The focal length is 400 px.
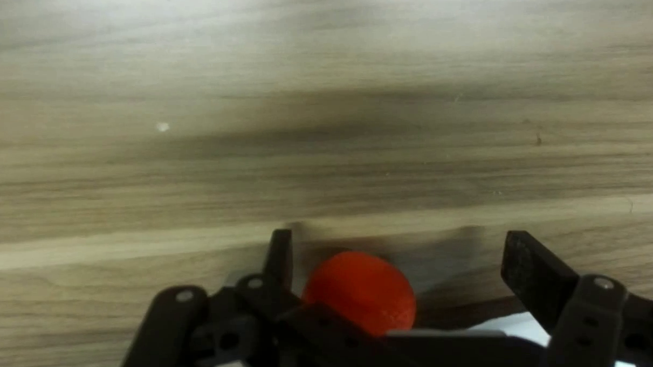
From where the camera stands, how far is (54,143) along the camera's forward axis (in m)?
0.154

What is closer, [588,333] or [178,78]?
[588,333]

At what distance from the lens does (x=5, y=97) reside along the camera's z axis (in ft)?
0.485

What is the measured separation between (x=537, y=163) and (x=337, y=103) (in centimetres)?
8.9

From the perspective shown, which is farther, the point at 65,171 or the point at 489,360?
the point at 65,171

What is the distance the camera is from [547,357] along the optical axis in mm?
77

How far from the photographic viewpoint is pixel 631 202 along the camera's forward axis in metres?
0.177

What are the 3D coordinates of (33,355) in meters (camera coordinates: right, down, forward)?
(-0.135, 0.080, 0.181)

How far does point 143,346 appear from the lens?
88 mm

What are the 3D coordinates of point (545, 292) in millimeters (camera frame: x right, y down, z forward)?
(72, 36, 131)

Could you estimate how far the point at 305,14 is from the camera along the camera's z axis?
0.146 metres

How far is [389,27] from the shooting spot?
0.149m

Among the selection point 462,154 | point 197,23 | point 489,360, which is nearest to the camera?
point 489,360

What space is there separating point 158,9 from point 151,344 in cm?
11.4

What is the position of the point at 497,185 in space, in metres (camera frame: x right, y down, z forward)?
(0.074, 0.001, 0.171)

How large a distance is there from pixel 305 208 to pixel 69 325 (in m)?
0.120

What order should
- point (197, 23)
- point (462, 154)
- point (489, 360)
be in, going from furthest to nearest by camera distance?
1. point (462, 154)
2. point (197, 23)
3. point (489, 360)

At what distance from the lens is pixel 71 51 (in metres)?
0.145

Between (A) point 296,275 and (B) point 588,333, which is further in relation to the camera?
(A) point 296,275

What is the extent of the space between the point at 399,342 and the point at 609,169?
0.138 metres

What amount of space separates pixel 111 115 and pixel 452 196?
14.2cm

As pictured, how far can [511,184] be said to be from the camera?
0.171 metres
